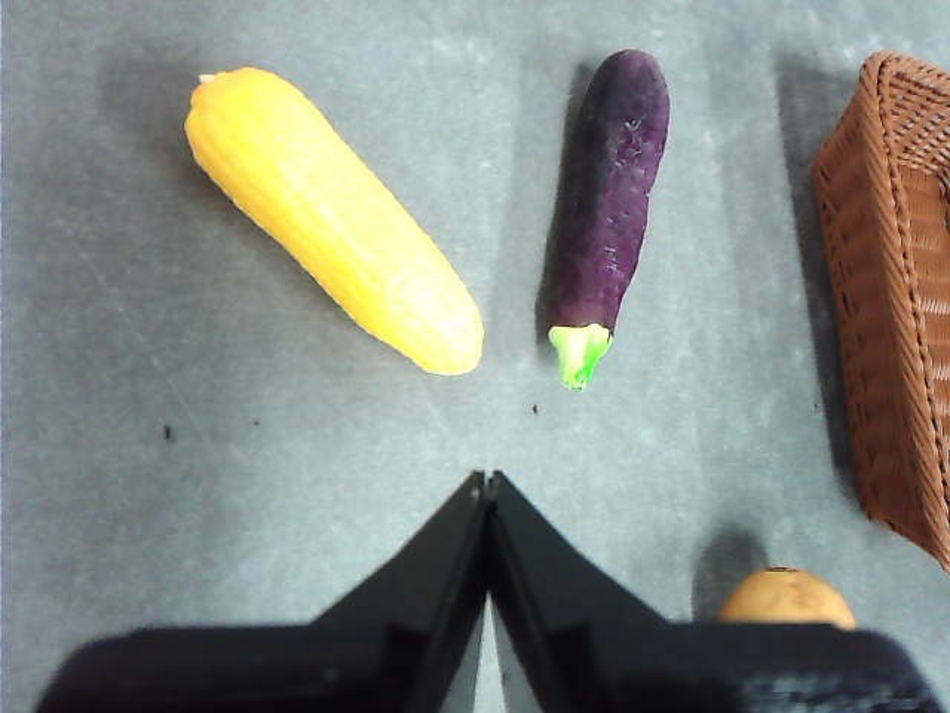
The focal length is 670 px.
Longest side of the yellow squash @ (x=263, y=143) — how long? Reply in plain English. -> Looks like 135 mm.
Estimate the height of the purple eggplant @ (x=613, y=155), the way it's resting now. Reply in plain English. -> It's 36 mm tall.
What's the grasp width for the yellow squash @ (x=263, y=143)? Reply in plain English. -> 41 mm, roughly.
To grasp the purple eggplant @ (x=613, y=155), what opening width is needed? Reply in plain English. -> 38 mm or so.
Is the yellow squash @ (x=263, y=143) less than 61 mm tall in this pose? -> Yes.
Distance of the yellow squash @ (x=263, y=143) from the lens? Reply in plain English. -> It's roughly 223 mm from the lens.
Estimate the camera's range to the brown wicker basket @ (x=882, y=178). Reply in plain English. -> It's roughly 357 mm from the lens.
